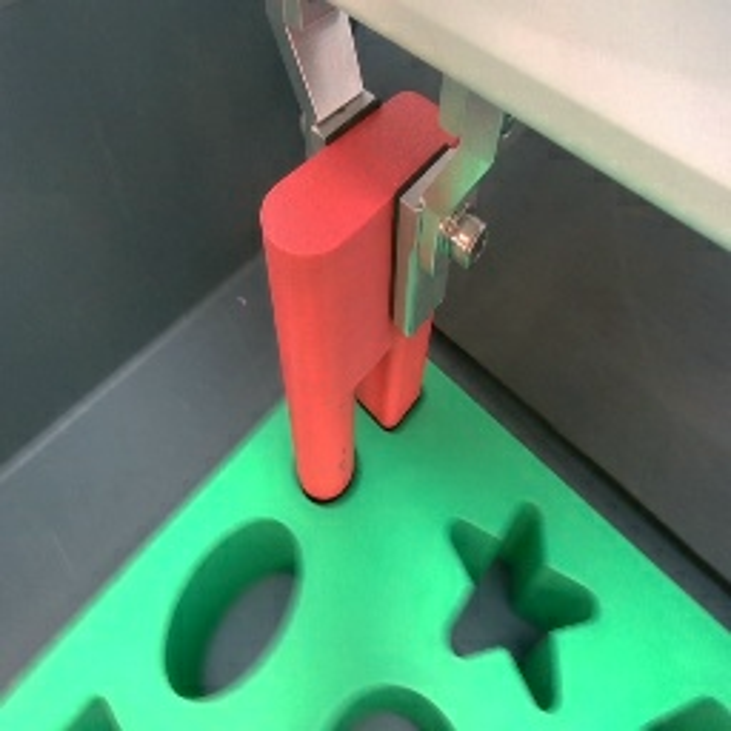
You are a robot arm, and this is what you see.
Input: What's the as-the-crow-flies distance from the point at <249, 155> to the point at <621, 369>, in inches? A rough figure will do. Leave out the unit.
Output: 9
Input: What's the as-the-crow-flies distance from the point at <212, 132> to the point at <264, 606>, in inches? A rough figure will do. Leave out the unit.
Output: 8
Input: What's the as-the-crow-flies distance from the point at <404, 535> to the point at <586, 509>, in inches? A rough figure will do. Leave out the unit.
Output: 3
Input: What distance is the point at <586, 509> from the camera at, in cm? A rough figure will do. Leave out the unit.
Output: 18
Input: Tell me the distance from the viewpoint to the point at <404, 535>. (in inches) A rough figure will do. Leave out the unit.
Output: 7
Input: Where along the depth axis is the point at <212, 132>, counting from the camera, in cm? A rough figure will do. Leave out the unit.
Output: 27
